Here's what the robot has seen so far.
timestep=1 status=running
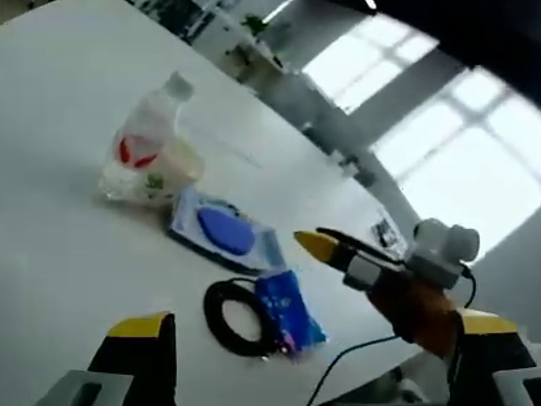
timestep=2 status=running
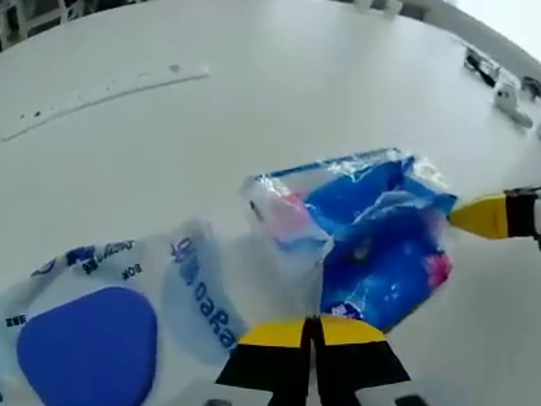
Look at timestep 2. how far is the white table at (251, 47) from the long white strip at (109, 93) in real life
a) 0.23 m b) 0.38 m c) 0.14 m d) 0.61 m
a)

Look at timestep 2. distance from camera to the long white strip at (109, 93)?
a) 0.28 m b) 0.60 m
a)

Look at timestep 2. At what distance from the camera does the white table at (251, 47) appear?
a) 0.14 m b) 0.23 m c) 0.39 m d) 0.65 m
c)

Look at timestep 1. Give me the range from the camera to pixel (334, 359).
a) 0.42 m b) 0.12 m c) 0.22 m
a)

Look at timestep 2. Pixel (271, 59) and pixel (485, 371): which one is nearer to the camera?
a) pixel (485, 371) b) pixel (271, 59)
a)

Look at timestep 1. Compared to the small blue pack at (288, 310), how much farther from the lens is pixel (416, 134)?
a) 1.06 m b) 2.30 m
b)

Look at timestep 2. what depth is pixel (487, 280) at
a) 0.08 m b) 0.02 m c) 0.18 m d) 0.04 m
c)

